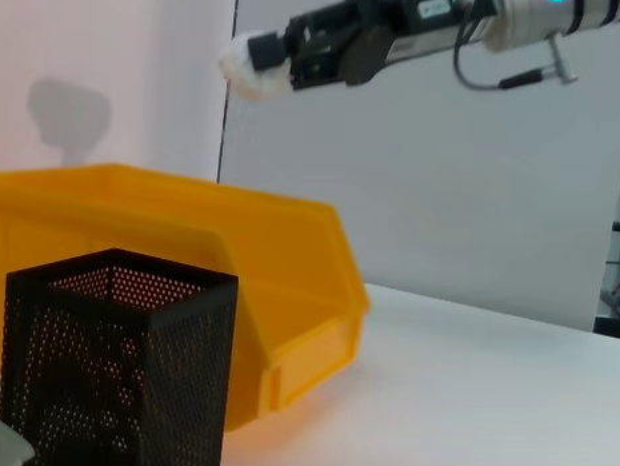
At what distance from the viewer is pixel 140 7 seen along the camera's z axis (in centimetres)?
69.5

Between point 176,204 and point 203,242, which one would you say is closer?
point 203,242

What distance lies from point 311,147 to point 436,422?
1.245 ft

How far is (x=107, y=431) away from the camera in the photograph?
316 mm

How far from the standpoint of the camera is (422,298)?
789 mm

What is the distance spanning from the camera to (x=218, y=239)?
0.40 metres

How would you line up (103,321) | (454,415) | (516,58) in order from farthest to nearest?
(516,58) > (454,415) > (103,321)

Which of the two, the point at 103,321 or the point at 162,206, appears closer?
the point at 103,321

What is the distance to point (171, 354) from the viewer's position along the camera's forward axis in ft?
1.05

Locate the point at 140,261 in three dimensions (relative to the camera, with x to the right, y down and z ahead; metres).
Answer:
(-0.080, 0.013, 0.381)

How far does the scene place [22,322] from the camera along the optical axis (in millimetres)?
325

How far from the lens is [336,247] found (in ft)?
1.68

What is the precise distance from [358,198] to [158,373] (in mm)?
518

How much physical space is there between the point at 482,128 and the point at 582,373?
247 millimetres

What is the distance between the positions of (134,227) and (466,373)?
292 mm

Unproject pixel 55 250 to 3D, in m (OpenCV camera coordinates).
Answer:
(-0.142, 0.010, 0.451)

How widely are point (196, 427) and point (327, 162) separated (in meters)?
0.49

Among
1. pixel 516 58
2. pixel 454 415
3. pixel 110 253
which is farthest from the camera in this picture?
pixel 516 58

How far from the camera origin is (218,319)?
1.145 feet

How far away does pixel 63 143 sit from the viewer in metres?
0.64

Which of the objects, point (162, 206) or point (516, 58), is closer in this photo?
point (162, 206)

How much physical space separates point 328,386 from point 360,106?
0.34 meters

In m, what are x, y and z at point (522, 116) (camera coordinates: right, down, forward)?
(0.195, -0.107, 0.753)
